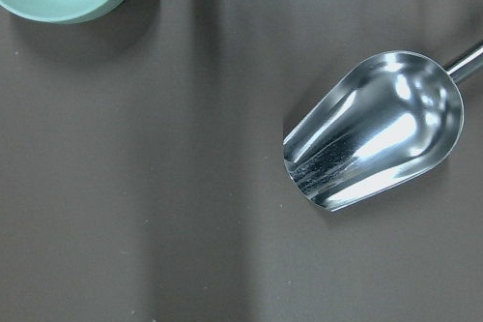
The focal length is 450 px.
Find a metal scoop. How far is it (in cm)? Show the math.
Position in the image: (388, 123)
Edges: (405, 52), (451, 151)
Apparent span = √((451 - 405)² + (151 - 52)²) = 109 px
Physical span ≈ 8.2 cm
Distance = focal length · physical span / apparent span = 450 · 8.2 / 109 = 33.9 cm
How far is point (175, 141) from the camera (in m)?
0.383
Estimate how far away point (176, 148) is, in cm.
38.3
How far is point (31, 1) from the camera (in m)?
0.368
